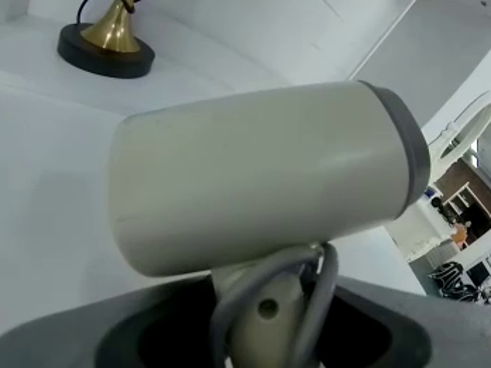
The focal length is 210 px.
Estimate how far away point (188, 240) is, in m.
0.065
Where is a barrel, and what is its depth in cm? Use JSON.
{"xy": [258, 178], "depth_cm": 6.4}
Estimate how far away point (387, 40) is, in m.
0.440
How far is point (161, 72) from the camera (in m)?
0.290
